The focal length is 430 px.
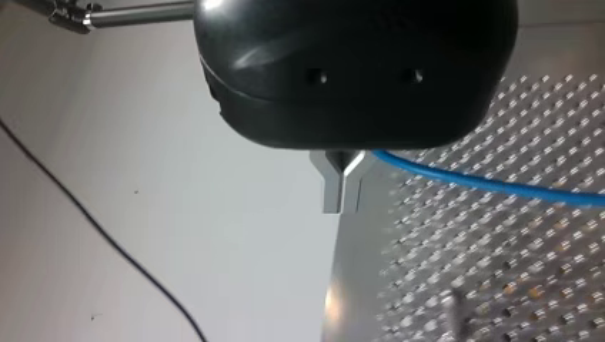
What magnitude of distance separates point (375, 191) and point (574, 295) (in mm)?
185

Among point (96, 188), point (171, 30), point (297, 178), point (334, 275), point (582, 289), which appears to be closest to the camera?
point (582, 289)

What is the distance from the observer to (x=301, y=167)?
0.48 metres

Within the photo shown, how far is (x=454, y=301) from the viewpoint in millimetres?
367

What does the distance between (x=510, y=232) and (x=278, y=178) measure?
240 millimetres

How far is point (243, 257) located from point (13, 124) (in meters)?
0.49

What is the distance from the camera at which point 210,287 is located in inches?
18.08

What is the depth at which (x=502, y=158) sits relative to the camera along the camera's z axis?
1.329 feet

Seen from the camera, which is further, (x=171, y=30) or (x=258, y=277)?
(x=171, y=30)

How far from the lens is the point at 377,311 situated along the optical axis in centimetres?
38.3

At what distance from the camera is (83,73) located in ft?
2.25

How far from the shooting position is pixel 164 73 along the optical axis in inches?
25.02

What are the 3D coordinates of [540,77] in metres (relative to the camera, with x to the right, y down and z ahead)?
(0.228, -0.105, 0.427)

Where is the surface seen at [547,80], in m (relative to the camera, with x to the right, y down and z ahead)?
(0.233, -0.101, 0.423)

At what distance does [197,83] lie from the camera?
60.4 centimetres

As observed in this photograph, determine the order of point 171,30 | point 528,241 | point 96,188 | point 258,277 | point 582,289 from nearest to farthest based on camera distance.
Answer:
point 582,289
point 528,241
point 258,277
point 96,188
point 171,30

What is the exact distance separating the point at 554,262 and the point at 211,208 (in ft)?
1.14

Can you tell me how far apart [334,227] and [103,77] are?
463 millimetres

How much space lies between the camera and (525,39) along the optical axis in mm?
450

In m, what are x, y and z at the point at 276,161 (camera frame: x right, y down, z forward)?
(-0.036, -0.026, 0.501)

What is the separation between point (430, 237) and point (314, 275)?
114 mm

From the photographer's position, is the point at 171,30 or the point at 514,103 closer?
the point at 514,103

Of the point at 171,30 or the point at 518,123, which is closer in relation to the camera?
the point at 518,123
